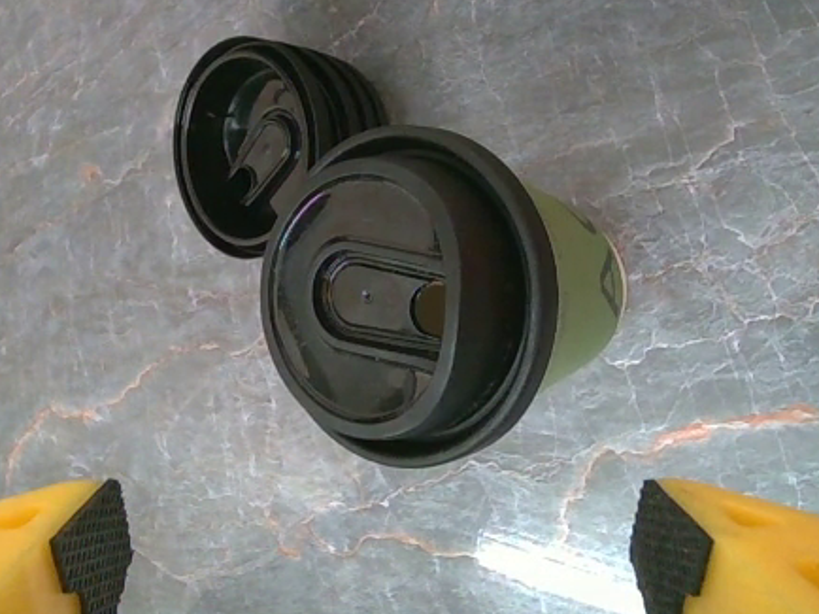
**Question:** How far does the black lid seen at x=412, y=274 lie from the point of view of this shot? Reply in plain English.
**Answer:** The camera sees the black lid seen at x=412, y=274 at a depth of 7.2 inches.

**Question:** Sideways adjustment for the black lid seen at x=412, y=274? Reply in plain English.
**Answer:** To be in line with the black lid seen at x=412, y=274, the fingertips should slide 0.3 inches right.

